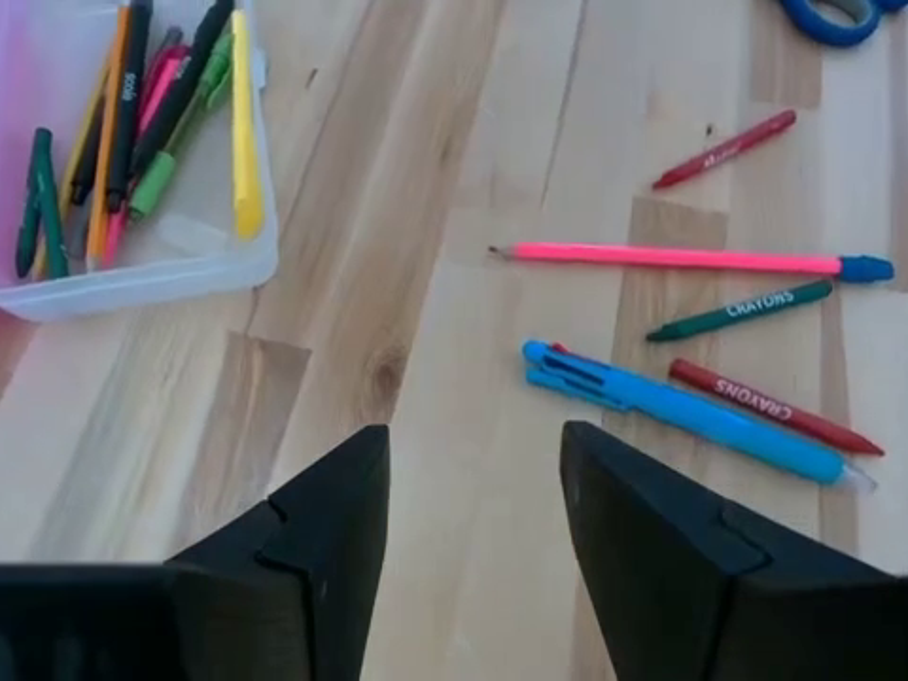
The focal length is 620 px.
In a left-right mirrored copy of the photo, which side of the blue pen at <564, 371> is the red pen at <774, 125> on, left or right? left
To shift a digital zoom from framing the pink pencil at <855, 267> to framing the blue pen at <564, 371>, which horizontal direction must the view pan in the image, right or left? left
